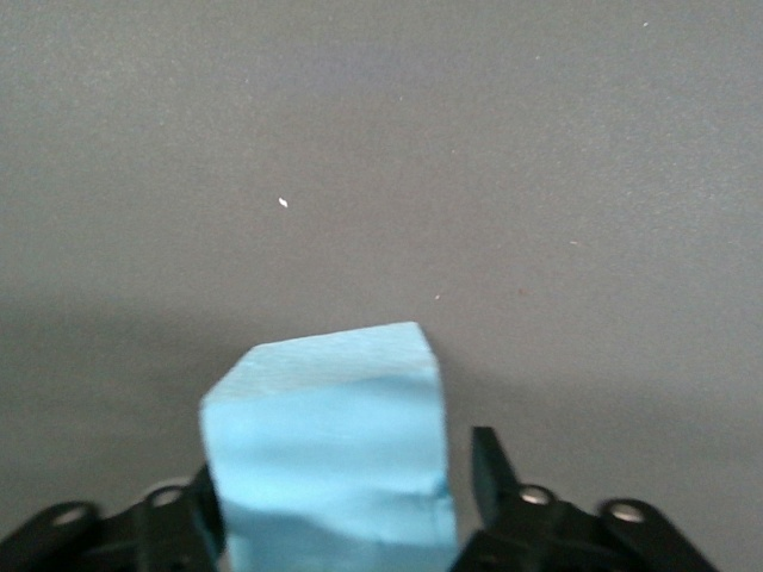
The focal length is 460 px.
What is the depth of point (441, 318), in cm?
17.4
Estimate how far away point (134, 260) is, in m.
0.166
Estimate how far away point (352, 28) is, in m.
0.162
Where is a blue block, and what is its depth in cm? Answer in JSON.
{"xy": [324, 426], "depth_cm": 11.3}
